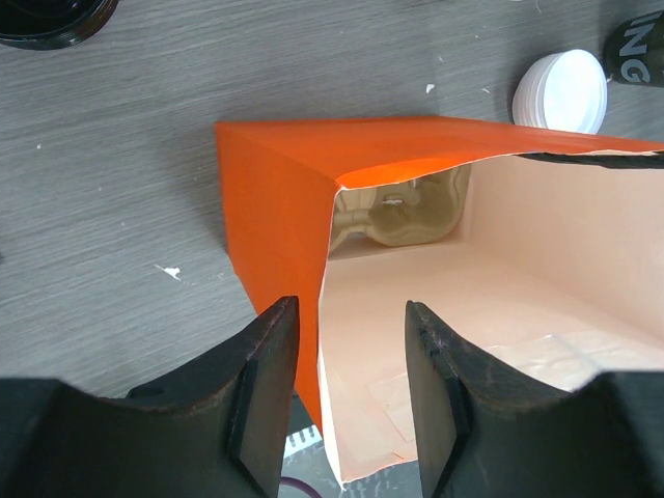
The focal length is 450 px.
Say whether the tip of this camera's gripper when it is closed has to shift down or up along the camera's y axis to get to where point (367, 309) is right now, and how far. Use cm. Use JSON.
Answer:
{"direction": "down", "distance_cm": 2.6}

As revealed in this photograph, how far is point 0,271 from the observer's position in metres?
0.335

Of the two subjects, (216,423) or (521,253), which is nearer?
(216,423)

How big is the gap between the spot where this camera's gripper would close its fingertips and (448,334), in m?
0.049

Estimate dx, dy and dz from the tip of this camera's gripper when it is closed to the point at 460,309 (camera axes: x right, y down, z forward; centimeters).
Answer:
(8.7, 2.5, 17.1)

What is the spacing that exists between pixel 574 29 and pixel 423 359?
0.492 metres

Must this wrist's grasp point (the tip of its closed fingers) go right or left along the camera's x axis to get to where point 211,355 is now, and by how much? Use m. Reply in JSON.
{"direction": "left", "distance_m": 0.031}

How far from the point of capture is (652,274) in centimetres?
26.1

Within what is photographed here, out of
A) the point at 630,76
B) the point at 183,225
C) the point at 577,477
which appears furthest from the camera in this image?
the point at 630,76

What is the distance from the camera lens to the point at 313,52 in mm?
368

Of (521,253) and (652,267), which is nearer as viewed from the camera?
(652,267)

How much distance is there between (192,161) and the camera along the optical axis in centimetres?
35.9

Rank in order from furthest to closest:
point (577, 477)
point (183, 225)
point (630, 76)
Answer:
point (630, 76) → point (183, 225) → point (577, 477)

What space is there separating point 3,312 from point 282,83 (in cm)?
27.4

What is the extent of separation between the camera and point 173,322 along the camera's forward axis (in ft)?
1.284

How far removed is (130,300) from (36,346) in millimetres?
75

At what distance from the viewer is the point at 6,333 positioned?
348mm

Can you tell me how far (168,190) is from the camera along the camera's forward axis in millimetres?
359

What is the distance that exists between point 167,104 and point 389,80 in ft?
0.615

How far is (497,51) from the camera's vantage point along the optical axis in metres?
0.427

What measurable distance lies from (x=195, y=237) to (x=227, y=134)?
0.105m

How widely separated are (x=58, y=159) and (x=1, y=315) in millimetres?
125

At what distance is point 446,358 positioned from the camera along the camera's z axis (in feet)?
0.292

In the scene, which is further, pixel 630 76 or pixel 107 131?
pixel 630 76

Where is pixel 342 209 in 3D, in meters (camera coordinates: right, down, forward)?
(0.010, -0.035, 0.399)

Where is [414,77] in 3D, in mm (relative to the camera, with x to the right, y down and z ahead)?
(75, -156, 404)

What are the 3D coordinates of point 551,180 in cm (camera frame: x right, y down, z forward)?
(16.8, -5.3, 33.3)
